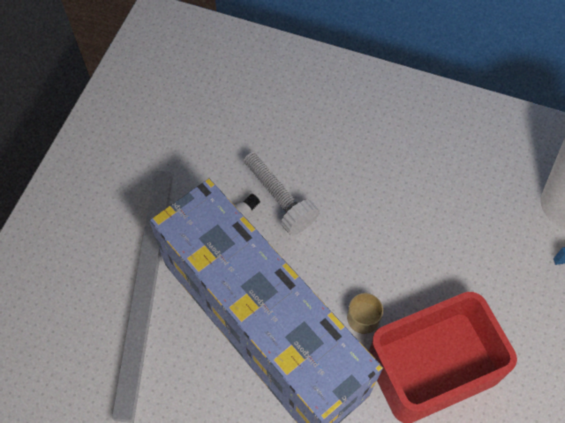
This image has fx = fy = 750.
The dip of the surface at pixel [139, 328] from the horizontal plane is 0°.
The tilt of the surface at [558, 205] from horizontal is 84°.
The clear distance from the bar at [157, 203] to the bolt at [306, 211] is 8 centimetres.
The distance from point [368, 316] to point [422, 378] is 8 centimetres.
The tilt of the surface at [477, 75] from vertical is 0°.
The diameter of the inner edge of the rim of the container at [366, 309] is 3 centimetres.
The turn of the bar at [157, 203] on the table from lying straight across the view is 86°.
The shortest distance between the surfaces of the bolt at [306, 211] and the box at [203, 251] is 5 centimetres.
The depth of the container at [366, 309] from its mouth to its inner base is 2 centimetres.
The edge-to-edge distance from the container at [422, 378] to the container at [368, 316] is 1 centimetre.
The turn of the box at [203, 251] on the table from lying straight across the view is 50°.
